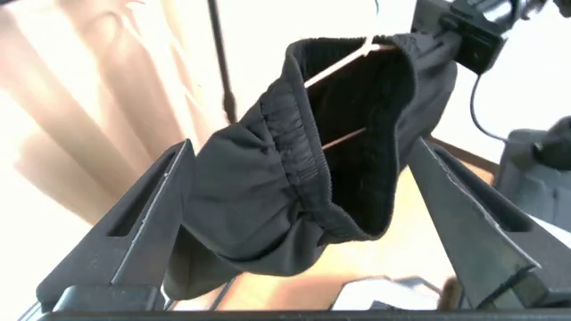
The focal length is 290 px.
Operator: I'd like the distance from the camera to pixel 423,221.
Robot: 1.45 metres
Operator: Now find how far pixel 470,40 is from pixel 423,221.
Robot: 1.29 metres
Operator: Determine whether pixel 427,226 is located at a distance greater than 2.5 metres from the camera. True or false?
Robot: false
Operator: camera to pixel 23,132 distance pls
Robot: 0.56 metres
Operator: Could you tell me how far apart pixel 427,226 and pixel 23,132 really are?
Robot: 1.56 metres
